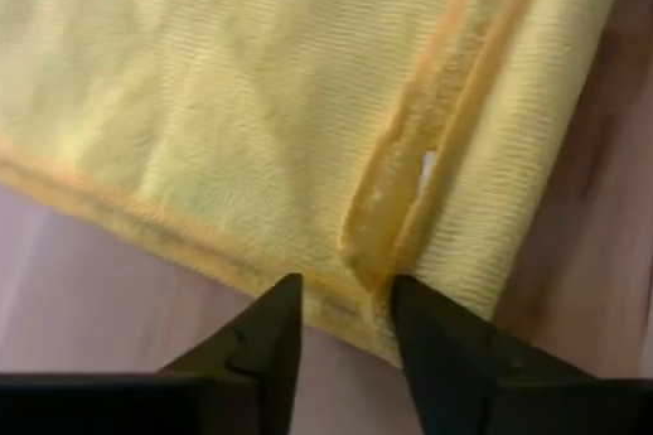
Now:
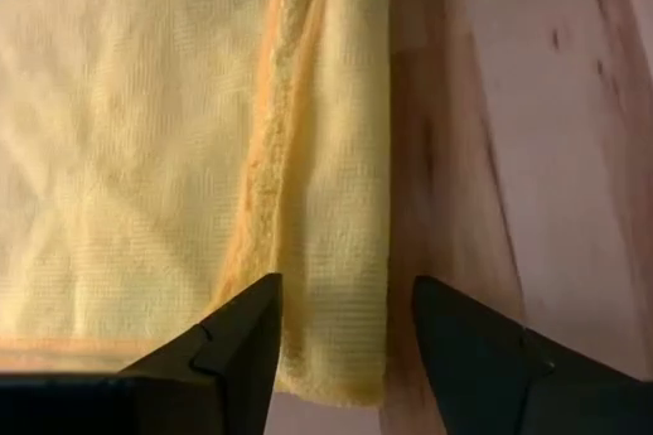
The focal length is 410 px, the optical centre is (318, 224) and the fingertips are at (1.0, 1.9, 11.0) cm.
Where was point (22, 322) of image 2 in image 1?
[83, 160]
